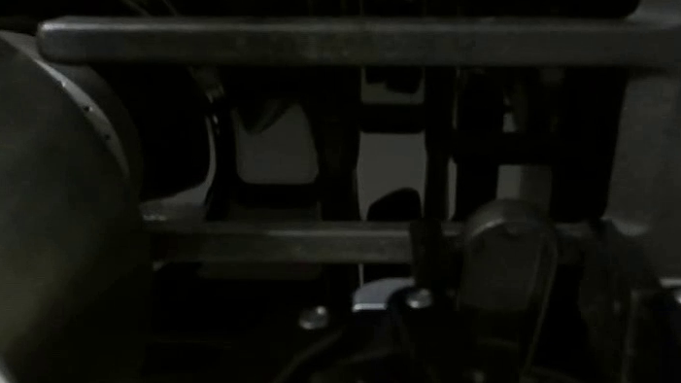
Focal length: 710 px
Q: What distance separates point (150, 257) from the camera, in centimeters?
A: 16.1 cm.
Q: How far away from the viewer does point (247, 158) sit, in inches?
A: 9.3 in.
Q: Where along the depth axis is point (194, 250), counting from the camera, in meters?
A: 0.177 m.
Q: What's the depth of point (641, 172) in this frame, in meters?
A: 0.163 m.
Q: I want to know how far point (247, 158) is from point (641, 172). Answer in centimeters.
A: 12.4 cm.
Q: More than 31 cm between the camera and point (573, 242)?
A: No.
